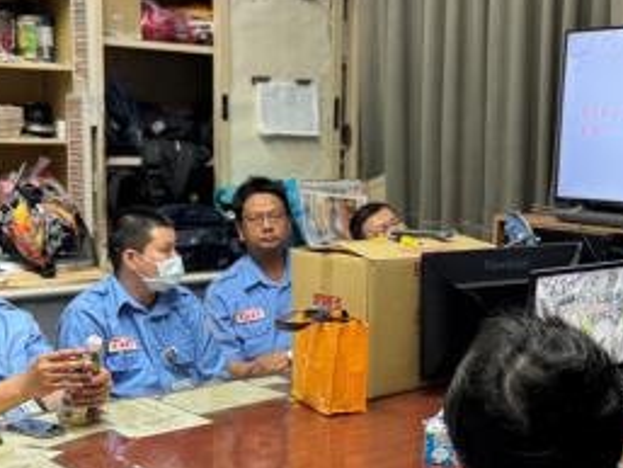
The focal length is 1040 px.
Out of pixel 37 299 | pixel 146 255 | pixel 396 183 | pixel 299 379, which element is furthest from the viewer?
pixel 396 183

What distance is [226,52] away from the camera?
4.20 m

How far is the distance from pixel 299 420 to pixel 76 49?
2.15 metres

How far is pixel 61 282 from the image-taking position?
11.9ft

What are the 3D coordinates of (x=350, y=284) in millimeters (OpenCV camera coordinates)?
(92, 120, 2435)

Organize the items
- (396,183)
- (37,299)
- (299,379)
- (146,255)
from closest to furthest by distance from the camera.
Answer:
1. (299,379)
2. (146,255)
3. (37,299)
4. (396,183)

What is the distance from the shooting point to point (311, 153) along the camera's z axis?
449cm

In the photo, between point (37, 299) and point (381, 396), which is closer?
point (381, 396)

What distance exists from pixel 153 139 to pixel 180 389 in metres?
1.65

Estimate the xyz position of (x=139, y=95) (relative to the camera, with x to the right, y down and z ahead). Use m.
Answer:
(-0.72, -0.58, 4.45)

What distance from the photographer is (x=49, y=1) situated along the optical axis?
4.06 m

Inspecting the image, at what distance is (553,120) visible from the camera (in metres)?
3.84

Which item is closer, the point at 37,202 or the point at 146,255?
the point at 146,255

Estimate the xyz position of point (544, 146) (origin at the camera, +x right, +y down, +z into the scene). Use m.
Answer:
(0.87, -0.33, 3.88)

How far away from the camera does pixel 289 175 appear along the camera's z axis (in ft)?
14.6

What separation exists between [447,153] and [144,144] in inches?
47.1

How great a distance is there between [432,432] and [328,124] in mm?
2683

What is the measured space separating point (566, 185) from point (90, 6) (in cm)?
181

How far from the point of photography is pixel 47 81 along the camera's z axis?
4.17 m

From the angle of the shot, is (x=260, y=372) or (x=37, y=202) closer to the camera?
(x=260, y=372)

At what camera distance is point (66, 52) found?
13.2ft

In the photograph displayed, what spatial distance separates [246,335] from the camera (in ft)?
10.9

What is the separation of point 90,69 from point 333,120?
113 cm
